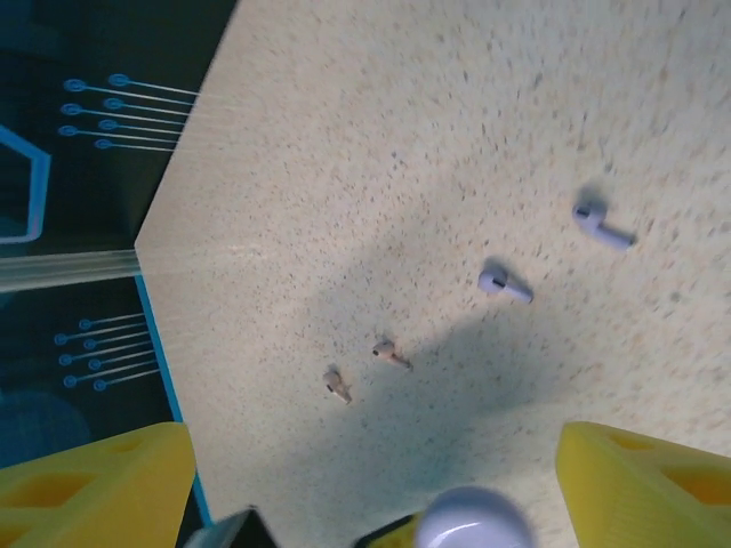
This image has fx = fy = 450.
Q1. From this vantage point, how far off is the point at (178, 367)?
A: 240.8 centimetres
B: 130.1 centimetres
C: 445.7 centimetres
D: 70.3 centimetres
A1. D

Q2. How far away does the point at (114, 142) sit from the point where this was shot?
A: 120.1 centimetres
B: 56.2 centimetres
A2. B

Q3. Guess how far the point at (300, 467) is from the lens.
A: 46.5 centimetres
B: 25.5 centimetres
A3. A

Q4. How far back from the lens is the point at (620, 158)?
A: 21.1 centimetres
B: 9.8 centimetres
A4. A

